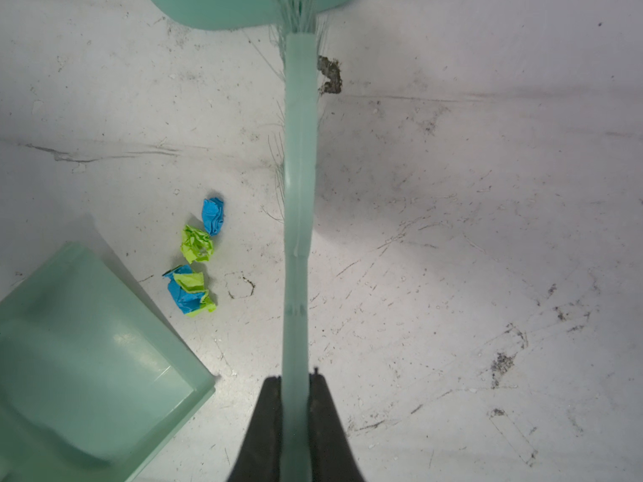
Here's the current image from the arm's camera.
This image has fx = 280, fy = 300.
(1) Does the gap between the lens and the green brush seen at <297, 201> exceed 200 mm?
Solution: no
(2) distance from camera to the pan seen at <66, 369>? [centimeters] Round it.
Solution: 20 cm
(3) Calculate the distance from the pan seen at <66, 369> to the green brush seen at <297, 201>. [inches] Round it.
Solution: 9 in
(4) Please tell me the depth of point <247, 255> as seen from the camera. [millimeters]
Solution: 217 mm
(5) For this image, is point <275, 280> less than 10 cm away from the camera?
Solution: no
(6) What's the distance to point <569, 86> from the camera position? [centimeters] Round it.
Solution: 24 cm
